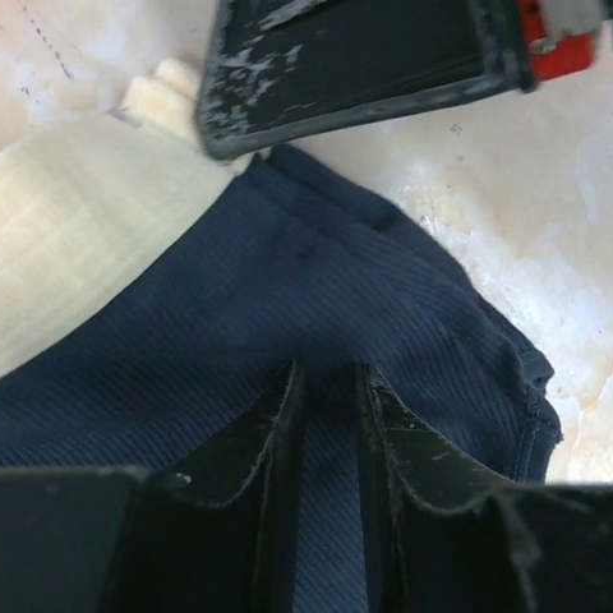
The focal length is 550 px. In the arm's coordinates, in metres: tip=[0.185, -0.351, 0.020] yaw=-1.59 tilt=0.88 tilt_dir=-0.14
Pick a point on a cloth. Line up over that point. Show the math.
Cloth: at (305, 275)
Spot straight below the gripper: (328, 378)
Gap right in the image ≈ -0.007 m
Gap up in the image ≈ 0.027 m
Image right, in the arm's axes = (cos(yaw), sin(yaw)) = (cos(-1.59), sin(-1.59)) = (-0.019, -1.000)
Image up, in the arm's axes = (-sin(yaw), cos(yaw)) = (1.000, -0.019)
Move = gap right × image right + gap up × image up = -0.007 × (-0.019, -1.000) + 0.027 × (1.000, -0.019) = (0.027, 0.006) m
Goal = tip + move = (0.185, -0.351) + (0.027, 0.006) = (0.212, -0.345) m
Distance to move = √(0.027² + 0.006²) = 0.028 m
Lined up before the move (within 0.02 m)? 0.028 ≥ 0.02, so no
